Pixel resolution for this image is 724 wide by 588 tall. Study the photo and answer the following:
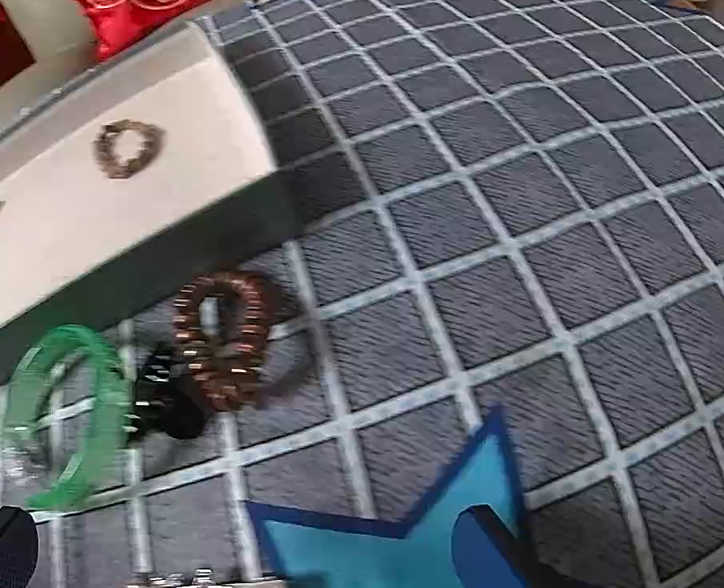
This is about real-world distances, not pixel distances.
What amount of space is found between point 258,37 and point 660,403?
331 millimetres

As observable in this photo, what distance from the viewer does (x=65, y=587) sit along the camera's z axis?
5.22 inches

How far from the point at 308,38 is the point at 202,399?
0.847 ft

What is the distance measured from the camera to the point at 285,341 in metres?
0.176

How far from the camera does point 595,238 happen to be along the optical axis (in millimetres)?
177

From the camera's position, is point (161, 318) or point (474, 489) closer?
point (474, 489)

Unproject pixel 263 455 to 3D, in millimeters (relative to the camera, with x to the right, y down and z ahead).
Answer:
(-31, 53, 153)

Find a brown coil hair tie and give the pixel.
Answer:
(228, 338)

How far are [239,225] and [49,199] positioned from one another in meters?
0.171

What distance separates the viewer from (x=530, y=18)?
0.277m

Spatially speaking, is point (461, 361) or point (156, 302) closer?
point (461, 361)

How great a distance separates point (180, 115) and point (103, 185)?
0.066 metres

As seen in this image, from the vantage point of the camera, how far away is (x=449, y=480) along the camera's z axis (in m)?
0.139

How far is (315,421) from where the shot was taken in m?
0.157

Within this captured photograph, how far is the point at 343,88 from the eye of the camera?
26.0 centimetres

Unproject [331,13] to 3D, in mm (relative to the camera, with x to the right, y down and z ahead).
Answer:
(-10, -208, 323)

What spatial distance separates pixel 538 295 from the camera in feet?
0.552
